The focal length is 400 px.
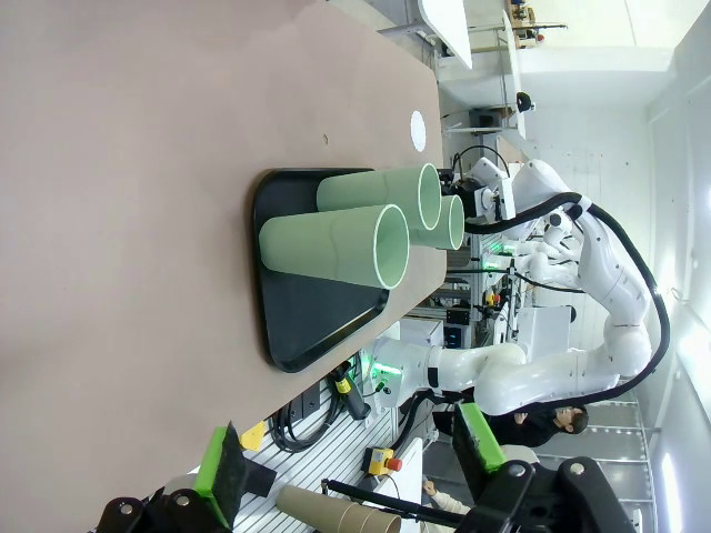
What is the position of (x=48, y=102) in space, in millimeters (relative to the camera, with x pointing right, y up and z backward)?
(-241, 133, -228)

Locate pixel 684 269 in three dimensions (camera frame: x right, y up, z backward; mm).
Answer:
(3450, 34, -3245)

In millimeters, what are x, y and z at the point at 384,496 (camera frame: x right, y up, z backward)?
(55, -441, -708)

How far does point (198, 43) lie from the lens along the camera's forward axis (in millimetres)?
351

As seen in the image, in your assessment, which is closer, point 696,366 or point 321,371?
point 321,371

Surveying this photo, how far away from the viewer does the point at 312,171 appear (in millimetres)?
522

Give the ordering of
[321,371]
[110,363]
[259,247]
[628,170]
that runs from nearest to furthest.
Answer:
[110,363]
[259,247]
[321,371]
[628,170]

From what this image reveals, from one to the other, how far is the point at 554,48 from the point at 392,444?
3.84 m

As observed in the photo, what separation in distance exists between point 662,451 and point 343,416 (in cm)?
431.0

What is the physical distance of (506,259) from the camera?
2784 millimetres

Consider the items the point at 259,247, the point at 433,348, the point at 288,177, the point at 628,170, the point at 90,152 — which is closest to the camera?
the point at 90,152

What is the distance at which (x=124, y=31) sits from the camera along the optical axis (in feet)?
0.90

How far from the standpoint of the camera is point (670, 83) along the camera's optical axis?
284.8 centimetres

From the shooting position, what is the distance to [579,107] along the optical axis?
13.433 ft

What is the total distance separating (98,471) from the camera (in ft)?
0.92

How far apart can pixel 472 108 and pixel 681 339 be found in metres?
3.53

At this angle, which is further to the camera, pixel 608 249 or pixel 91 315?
pixel 608 249

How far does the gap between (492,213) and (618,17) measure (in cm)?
452.1

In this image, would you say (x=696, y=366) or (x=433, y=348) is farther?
(x=696, y=366)

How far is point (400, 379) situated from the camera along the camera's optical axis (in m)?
1.01

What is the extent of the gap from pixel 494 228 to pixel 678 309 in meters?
4.29

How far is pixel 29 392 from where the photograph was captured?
23.0 cm

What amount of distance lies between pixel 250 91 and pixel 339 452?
84.3 cm
